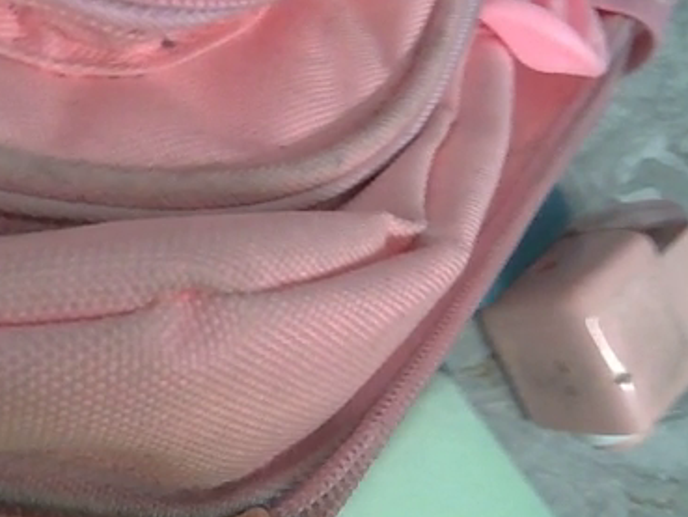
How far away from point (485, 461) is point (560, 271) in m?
0.08

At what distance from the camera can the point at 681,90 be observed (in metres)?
0.40

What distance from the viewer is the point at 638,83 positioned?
1.260ft

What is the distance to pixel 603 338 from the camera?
0.860 ft

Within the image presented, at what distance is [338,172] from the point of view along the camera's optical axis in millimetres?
121

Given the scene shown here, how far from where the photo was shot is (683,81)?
40.6cm

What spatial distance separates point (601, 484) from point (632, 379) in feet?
0.29

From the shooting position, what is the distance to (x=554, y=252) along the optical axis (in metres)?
0.29

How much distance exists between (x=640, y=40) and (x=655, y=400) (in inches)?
5.16

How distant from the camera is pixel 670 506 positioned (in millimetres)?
358

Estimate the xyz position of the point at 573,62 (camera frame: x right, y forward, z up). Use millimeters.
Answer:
(49, 170, 42)

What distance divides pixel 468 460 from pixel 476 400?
70mm

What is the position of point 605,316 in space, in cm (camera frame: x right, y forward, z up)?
(8.9, 26.2, -2.1)

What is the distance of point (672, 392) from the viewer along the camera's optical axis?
27.7 cm

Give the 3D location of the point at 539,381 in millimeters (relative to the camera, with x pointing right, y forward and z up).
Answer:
(75, 290, -48)

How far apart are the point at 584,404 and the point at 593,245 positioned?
59 millimetres

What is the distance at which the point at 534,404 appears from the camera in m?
0.30
